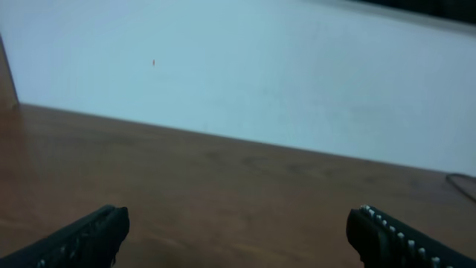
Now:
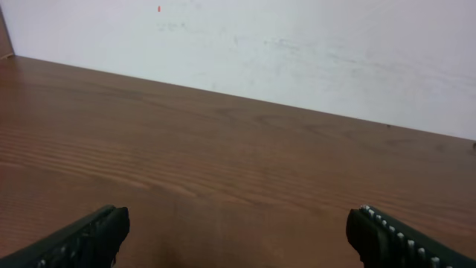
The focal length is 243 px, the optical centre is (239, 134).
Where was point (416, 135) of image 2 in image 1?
[394, 170]
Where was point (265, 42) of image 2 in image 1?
[251, 90]
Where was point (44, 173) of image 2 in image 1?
[49, 230]
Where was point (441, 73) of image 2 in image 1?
[412, 114]
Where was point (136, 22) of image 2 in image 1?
[133, 73]
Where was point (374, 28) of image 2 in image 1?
[349, 77]
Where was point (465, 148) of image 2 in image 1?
[438, 181]
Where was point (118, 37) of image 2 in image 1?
[116, 86]
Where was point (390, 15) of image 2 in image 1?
[362, 66]
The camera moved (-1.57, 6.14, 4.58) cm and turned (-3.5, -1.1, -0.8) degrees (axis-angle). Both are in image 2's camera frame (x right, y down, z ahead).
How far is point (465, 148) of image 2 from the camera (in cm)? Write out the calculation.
Match in image 1: (438, 181)
Lens distortion: small
Corrected for the turn = (438, 181) rotated by (3.5, 1.1, 0.8) degrees = (443, 169)
Disparity in x = 443 - 465 = -22 px
Pixels from centre = 443 - 239 = 204 px
Depth = (focal length · move right - pixels from centre · move ahead) / disparity = (243 · (-1.57) - 204 · 4.58) / (-22) = (-381.51 - 934.32) / (-22) = -1315.83 / (-22) = 59.8 cm
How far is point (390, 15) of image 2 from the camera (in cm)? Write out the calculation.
Match in image 1: (362, 66)
Lens distortion: small
Corrected for the turn = (362, 66) rotated by (3.5, 1.1, 0.8) degrees = (371, 51)
Disparity in y = 51 - 15 = 36 px
Pixels from centre = 51 - 134 = -83 px
Depth = (focal length · move down - pixels from centre · move ahead) / disparity = (243 · 6.14 - (-83) · 4.58) / 36 = (1492.02 - (-380.14)) / 36 = 1872.16 / 36 = 52.0 cm
